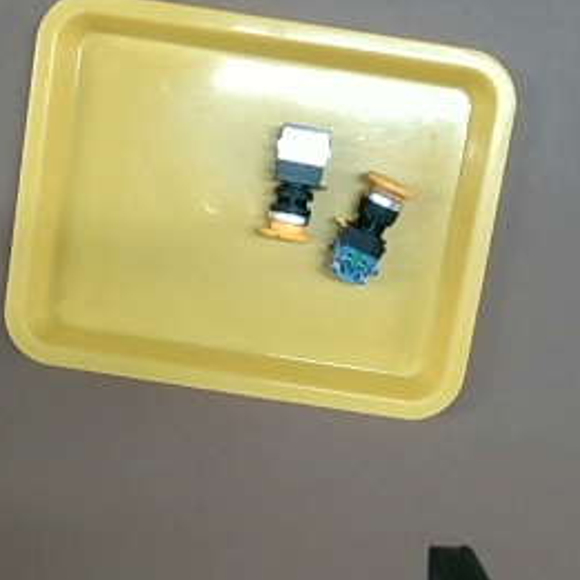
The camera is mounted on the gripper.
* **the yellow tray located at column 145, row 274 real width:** 331 millimeters.
